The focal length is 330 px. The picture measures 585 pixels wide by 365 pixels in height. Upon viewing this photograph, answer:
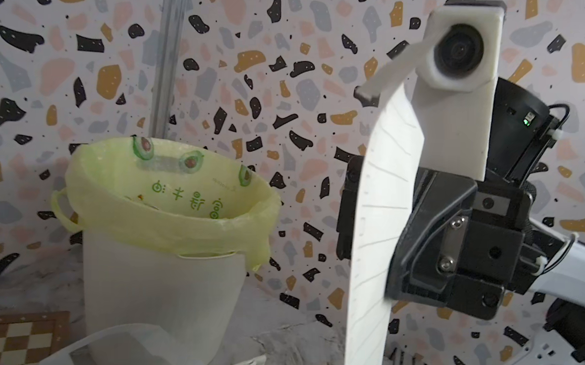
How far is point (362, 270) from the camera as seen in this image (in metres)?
0.084

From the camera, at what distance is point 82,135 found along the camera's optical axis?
704 mm

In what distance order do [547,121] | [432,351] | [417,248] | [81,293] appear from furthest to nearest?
[432,351], [81,293], [547,121], [417,248]

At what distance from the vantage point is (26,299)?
1.949ft

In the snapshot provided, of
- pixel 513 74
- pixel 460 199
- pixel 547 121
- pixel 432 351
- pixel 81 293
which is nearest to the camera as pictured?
pixel 460 199

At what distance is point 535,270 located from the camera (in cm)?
25.6

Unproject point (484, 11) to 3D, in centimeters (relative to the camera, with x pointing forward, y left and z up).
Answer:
(14.5, -8.4, 6.9)

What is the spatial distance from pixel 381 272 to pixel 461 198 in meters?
0.072

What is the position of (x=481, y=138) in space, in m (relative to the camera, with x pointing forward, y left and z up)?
(0.169, -0.100, 0.021)

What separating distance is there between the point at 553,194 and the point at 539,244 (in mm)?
385

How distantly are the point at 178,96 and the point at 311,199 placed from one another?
38.7 centimetres

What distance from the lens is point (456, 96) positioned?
0.545ft

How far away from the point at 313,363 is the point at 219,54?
2.124 ft

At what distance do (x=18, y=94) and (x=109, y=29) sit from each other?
0.189 meters

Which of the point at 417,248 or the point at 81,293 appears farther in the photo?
the point at 81,293

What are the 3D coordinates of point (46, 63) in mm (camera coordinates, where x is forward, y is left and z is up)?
(609, 390, 173)

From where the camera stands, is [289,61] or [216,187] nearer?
[216,187]

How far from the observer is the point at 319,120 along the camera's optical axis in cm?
73.0

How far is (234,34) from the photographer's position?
0.763 metres

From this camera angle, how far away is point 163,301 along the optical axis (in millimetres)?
447

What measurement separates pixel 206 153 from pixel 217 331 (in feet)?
0.963

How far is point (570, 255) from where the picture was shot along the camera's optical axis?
296 mm

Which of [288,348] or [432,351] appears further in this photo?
[432,351]
